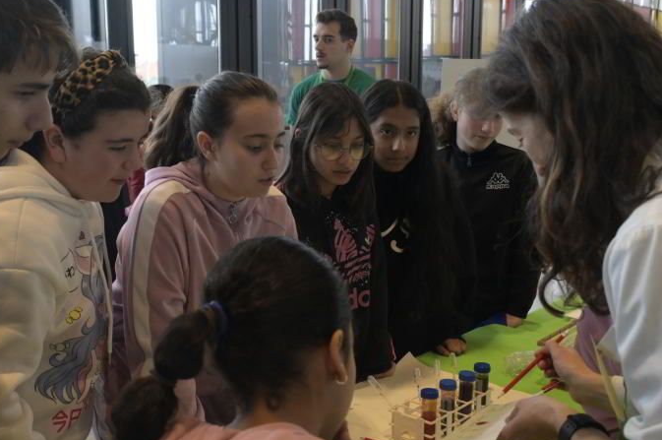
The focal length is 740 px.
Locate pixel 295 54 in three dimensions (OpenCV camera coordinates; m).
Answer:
(-0.22, -1.01, 4.53)

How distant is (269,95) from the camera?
165 centimetres

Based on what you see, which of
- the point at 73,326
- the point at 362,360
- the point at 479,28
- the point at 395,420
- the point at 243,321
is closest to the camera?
the point at 243,321

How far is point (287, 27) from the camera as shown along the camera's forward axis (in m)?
4.47

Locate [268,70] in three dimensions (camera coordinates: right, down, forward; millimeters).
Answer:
(-373, -884, 4384)

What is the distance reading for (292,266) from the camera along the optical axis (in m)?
0.89

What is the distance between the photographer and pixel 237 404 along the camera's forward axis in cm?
89

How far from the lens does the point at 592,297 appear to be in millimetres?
1065

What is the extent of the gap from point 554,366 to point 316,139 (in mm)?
795

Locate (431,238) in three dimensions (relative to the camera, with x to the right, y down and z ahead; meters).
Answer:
(0.28, 0.05, 2.09)

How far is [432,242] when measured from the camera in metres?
2.09

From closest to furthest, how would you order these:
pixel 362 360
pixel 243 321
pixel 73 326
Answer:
pixel 243 321 → pixel 73 326 → pixel 362 360

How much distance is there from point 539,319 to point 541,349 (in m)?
0.75

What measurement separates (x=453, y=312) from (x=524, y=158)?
0.67m

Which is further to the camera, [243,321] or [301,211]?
[301,211]

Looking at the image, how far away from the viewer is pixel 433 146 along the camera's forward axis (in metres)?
2.14

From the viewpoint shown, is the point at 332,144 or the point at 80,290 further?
the point at 332,144

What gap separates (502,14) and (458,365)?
5125 millimetres

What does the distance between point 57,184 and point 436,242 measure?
1.17 metres

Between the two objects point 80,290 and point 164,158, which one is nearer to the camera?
point 80,290

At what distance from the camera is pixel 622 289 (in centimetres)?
82

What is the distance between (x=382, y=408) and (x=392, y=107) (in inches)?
35.7

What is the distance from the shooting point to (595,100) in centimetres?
92
